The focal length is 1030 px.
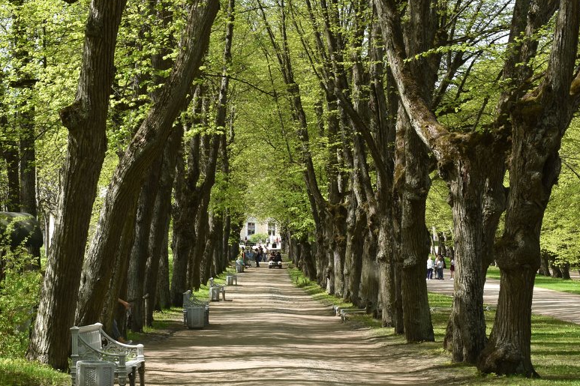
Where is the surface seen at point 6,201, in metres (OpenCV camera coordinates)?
(-7.06, 0.22, 25.69)

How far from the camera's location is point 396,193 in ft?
70.5

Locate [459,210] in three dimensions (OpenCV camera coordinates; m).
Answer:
(2.66, 0.28, 16.19)

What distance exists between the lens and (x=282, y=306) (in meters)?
36.5

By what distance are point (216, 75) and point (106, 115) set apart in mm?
8961

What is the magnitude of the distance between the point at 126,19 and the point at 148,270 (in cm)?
641

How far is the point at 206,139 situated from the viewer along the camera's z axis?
36367 millimetres

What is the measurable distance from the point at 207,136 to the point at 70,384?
22.9 m

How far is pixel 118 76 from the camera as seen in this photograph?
21374mm

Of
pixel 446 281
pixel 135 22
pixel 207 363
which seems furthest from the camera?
pixel 446 281

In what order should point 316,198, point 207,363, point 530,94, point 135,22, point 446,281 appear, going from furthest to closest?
point 446,281 > point 316,198 > point 135,22 > point 207,363 > point 530,94

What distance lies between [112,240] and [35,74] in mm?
7800

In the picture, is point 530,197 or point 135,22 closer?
point 530,197

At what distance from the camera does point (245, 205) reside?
5906 centimetres

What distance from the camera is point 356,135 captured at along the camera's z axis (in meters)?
27.0

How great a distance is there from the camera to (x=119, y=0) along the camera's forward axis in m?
14.1

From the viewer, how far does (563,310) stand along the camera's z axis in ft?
118

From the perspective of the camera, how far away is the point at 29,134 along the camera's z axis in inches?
903

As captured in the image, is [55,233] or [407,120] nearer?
[55,233]

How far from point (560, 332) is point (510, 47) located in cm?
1074

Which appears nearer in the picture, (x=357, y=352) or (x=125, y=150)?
(x=125, y=150)

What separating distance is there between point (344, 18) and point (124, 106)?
8.85 metres

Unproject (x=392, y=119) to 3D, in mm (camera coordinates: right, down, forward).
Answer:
(2388, -1720, 24205)
